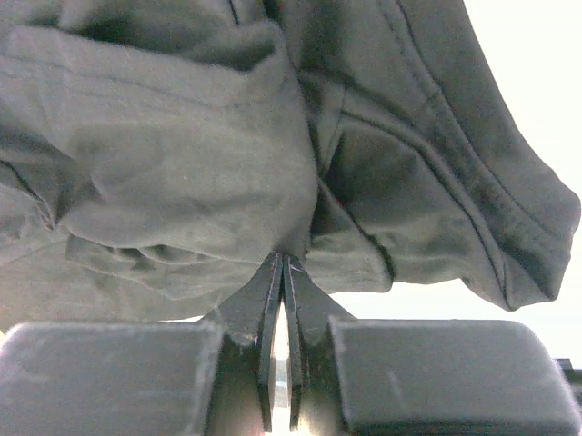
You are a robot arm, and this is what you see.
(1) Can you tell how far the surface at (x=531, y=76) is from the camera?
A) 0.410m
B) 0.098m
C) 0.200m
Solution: B) 0.098m
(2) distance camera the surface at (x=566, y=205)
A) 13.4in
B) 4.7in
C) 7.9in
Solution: B) 4.7in
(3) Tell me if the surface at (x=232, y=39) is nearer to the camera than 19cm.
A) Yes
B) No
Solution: A) Yes
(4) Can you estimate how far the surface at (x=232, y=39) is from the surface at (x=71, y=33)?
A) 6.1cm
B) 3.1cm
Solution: A) 6.1cm
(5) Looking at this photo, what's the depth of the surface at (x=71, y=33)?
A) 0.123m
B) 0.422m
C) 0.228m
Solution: A) 0.123m
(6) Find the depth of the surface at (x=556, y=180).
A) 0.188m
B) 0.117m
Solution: B) 0.117m
